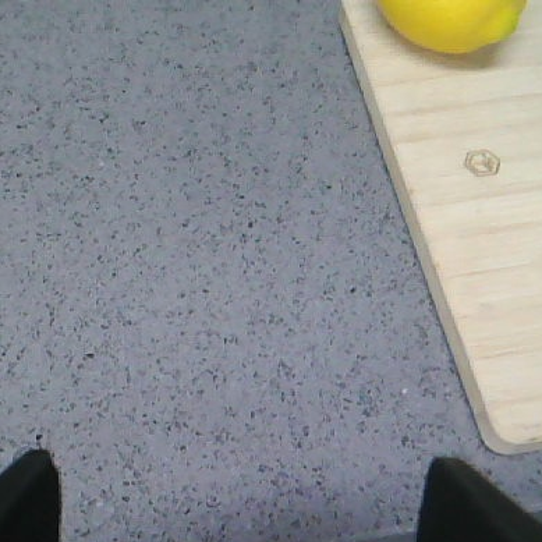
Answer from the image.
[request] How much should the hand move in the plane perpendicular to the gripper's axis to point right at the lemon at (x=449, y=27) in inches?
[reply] Right 4.2 inches, up 3.2 inches
